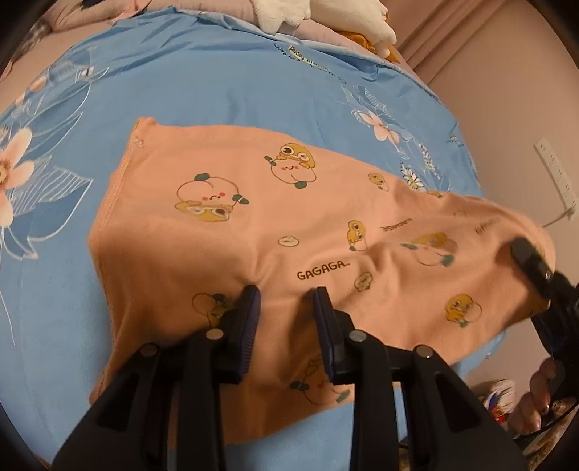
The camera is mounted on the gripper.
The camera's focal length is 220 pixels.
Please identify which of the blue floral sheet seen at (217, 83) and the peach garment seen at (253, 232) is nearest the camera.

Going with the peach garment.

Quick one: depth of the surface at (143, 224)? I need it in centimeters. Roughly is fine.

Somewhere near 9 cm.

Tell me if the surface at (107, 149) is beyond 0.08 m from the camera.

yes

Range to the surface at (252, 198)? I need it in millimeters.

It's roughly 138 mm from the lens.

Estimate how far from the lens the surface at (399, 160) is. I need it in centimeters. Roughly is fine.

Around 30 cm.

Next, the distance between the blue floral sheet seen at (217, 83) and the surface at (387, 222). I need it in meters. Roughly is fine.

Just about 0.24 m.

